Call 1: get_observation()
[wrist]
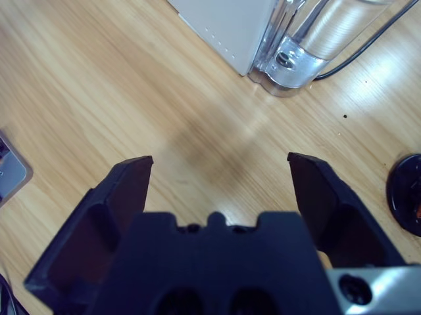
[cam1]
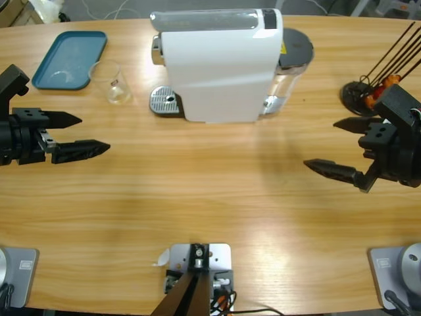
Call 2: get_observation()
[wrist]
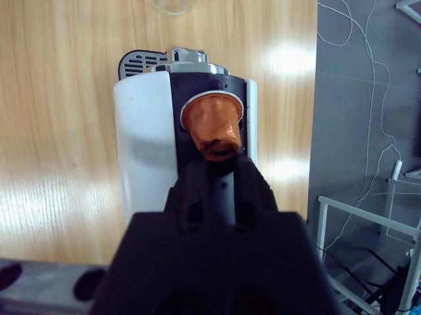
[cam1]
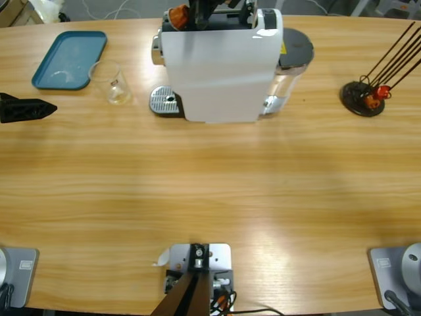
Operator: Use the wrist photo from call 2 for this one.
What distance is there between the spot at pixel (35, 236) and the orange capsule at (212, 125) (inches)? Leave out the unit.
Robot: 12.4
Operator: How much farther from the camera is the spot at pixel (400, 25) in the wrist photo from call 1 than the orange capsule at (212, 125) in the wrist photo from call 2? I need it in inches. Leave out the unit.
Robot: 7.5
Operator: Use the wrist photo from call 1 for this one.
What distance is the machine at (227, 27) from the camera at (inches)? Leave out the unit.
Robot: 8.1
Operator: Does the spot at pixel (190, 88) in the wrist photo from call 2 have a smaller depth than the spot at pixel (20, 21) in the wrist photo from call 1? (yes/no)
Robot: yes
